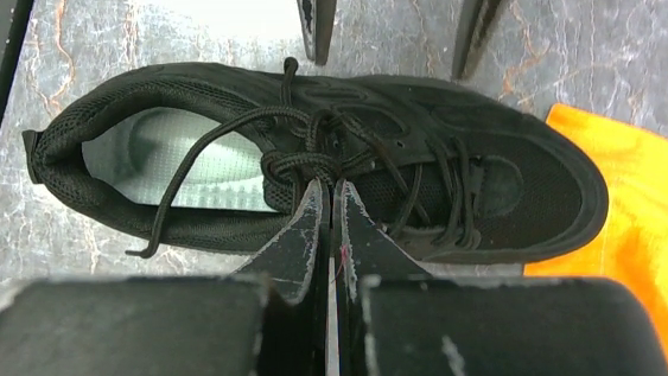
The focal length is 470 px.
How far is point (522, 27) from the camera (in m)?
0.29
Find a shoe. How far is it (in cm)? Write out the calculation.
Location: (432, 153)
Edges: (27, 154), (592, 164)
Size in pixels = sqrt((592 - 27)**2 + (164 - 154)**2) = 565 px
Actual size ~ 25.3 cm
Distance = focal length * actual size / size in pixels = 470 * 25.3 / 565 = 21.0 cm
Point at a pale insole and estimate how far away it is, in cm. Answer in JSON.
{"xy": [137, 157], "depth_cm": 22.7}
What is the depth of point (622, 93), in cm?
29.5
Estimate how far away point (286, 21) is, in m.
0.29
